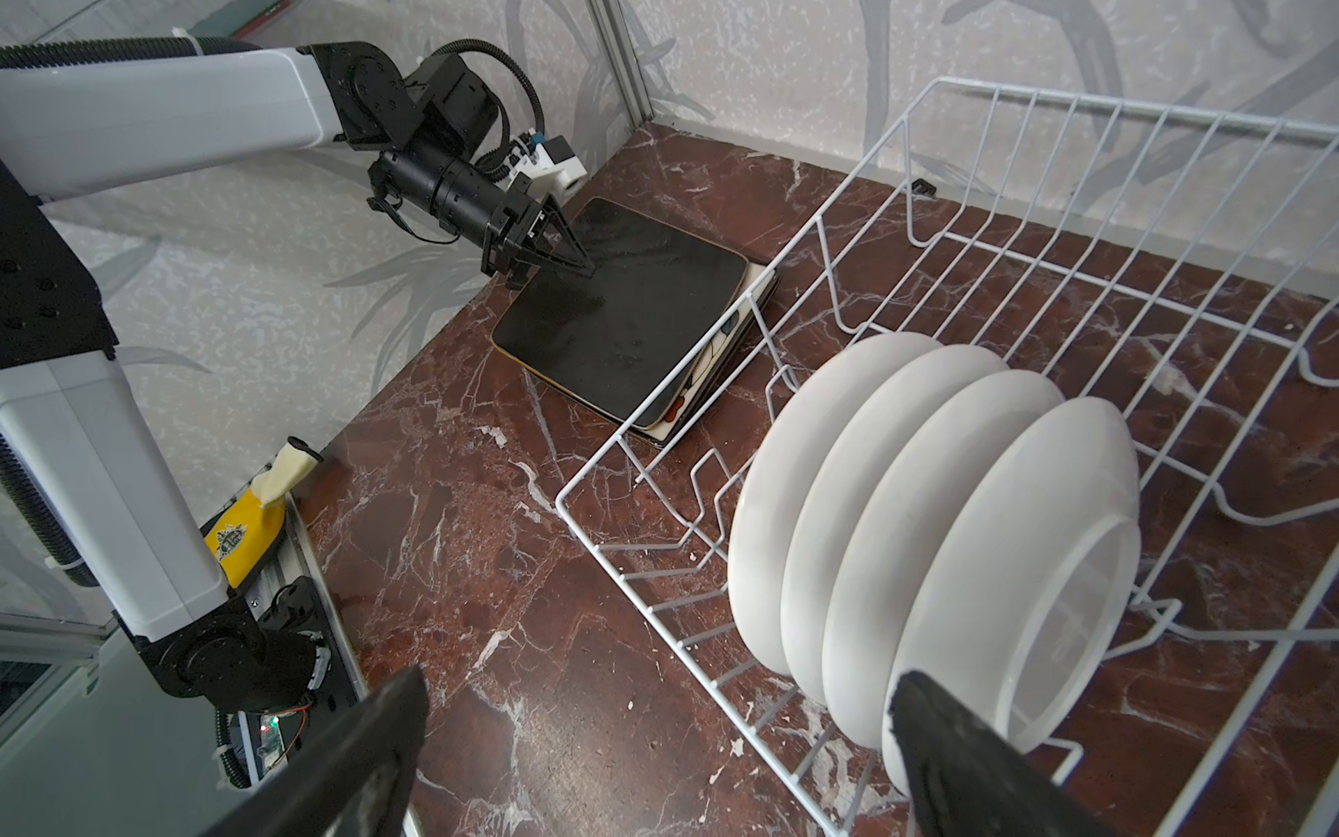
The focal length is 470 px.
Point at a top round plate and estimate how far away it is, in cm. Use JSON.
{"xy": [936, 472], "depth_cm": 19.2}
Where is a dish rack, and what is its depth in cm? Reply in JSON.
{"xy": [1071, 242], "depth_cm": 41.0}
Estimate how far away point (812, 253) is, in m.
0.501
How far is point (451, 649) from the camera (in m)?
0.431
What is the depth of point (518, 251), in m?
0.445
